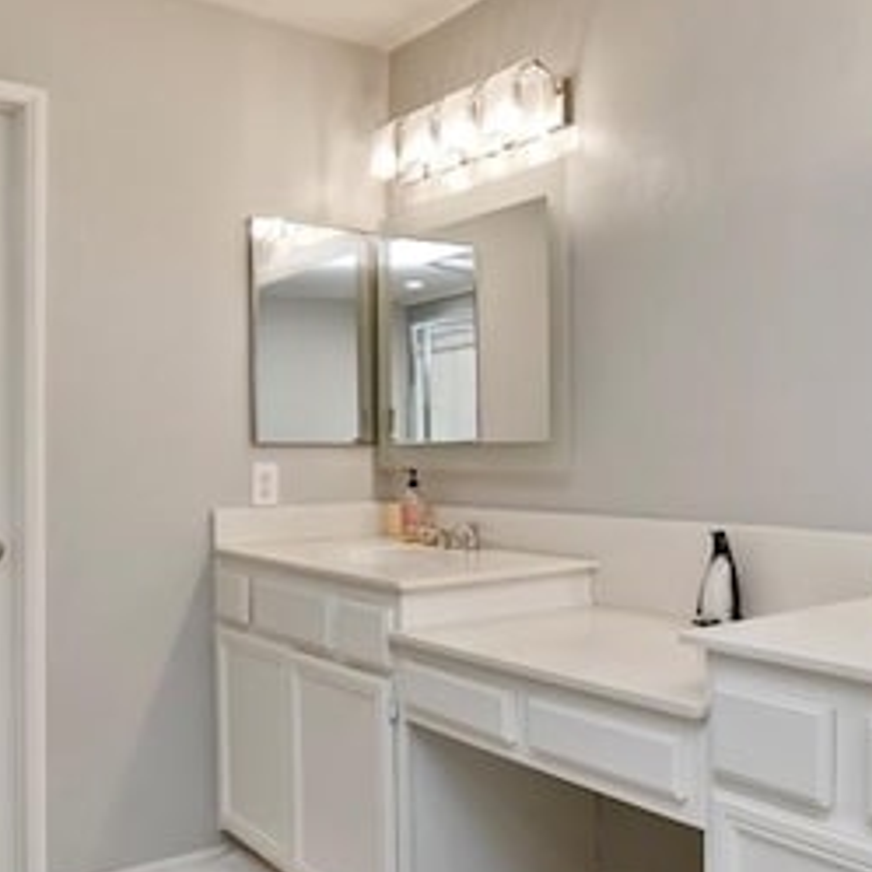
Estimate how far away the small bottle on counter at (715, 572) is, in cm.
210.9
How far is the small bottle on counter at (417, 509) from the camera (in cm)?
304.0
